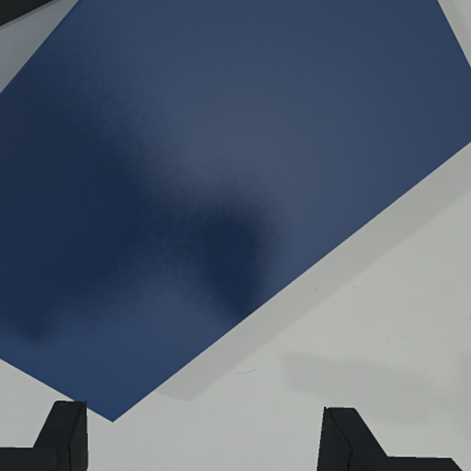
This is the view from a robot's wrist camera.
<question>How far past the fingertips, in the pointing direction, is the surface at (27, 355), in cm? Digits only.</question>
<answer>3.9</answer>
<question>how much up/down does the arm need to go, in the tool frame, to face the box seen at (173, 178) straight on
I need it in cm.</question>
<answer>up: 7.7</answer>
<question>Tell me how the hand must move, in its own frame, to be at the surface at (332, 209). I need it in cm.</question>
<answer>right: 4.8 / up: 6.5 / forward: 3.8</answer>
